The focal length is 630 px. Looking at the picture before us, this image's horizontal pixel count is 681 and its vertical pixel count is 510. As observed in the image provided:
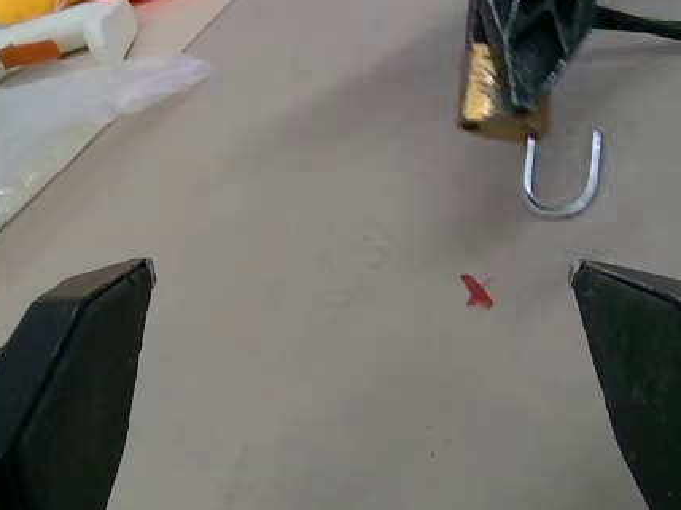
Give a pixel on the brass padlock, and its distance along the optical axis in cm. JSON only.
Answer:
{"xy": [497, 99], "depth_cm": 15.8}

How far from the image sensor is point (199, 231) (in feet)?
0.822

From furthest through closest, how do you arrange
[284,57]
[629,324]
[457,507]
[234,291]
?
[284,57], [234,291], [457,507], [629,324]

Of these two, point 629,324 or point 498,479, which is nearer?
point 629,324

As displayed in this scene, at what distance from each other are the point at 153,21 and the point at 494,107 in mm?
333

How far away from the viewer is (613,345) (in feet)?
0.310

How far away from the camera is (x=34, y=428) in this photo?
0.060m

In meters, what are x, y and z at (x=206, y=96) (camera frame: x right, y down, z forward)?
(-0.071, -0.084, 0.327)

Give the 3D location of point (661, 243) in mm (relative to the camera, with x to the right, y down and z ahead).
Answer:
(93, -3, 186)

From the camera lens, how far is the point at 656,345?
8.3 centimetres

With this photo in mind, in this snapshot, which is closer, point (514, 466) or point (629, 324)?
point (629, 324)

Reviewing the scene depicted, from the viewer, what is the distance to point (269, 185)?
25.8 centimetres

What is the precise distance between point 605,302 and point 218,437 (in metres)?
0.122

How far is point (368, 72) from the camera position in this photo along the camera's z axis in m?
0.297

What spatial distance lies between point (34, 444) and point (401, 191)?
0.615 feet

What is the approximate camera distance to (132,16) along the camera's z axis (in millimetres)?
391

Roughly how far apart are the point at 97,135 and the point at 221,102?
7.2cm

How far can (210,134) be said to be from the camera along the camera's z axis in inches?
11.79
